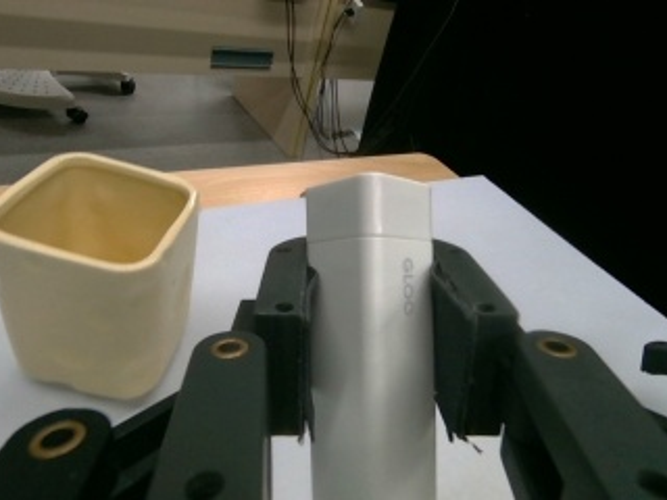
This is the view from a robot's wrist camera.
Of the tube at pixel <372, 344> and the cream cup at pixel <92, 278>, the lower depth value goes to the tube.
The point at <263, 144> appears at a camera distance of 185.4 centimeters.
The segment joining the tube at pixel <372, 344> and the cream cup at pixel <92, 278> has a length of 15.2 centimeters.
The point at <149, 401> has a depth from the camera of 26.1 centimeters.
